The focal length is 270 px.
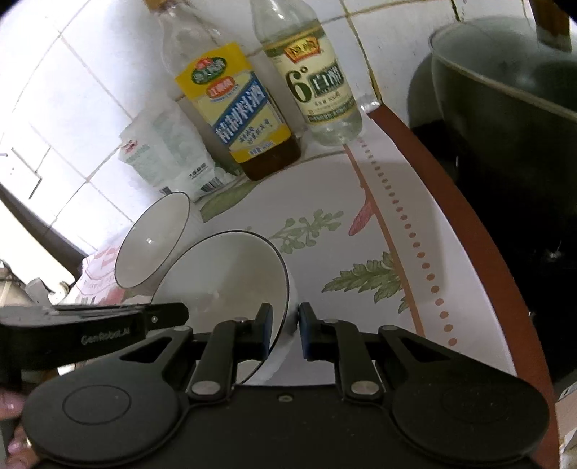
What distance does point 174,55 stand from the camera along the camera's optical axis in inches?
8.15

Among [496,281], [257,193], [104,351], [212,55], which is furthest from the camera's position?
[257,193]

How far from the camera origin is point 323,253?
0.724 ft

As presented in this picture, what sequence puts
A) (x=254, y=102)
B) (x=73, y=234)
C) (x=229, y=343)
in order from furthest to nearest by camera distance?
(x=73, y=234) > (x=254, y=102) > (x=229, y=343)

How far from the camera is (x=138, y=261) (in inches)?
11.14

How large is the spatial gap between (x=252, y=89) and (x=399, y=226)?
0.194 m

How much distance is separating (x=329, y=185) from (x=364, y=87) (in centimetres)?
15.8

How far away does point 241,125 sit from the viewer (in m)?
0.265

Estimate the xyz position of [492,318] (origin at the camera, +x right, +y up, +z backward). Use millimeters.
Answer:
(131, -43, -129)

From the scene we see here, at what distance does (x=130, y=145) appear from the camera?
29.6 cm

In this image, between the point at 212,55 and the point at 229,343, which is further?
the point at 212,55

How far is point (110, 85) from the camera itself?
0.246 meters

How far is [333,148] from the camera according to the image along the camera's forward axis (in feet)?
0.958

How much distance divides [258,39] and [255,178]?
169 millimetres

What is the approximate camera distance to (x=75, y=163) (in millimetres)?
324

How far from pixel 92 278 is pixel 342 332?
0.527m

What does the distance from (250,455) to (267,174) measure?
0.309 metres

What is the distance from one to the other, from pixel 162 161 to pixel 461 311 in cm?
35.6

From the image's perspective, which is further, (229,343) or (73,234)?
(73,234)

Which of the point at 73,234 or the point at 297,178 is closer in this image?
the point at 297,178

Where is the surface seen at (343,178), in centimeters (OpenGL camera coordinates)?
(5.8, 7.2, -25.9)

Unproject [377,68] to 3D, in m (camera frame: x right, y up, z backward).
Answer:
(0.115, 0.230, -0.267)

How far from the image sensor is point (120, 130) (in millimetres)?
304
